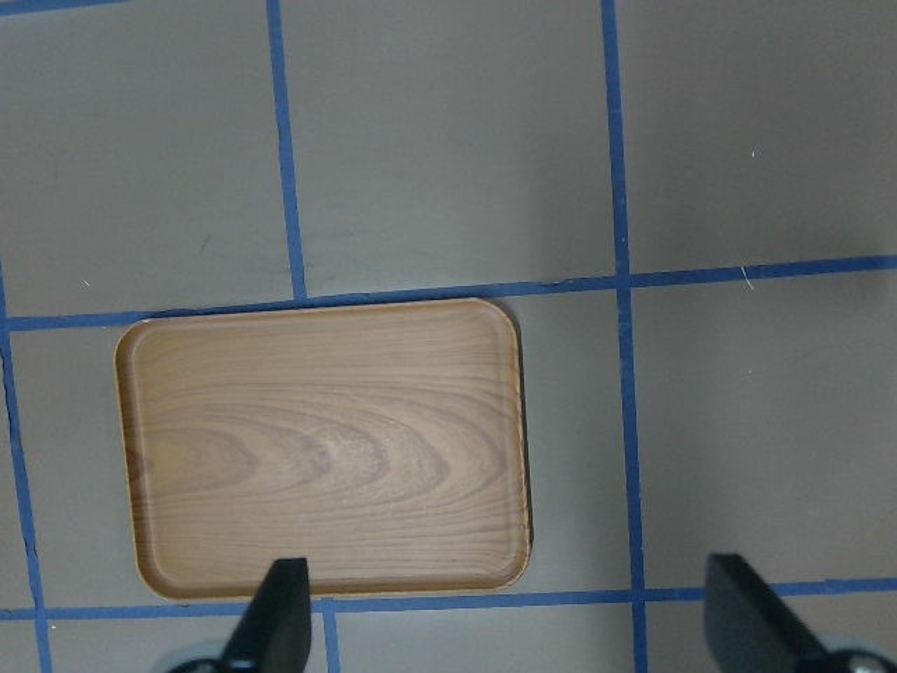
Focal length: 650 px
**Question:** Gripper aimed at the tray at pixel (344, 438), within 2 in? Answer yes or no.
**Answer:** No.

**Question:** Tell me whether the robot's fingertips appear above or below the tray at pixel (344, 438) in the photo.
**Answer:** Below.

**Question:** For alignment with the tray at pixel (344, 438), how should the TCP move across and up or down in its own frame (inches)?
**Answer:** 3.9 in left / 2.3 in down.

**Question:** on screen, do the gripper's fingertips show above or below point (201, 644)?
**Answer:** Above.

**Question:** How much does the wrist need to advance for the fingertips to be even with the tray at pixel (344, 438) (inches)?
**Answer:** 13.4 in.

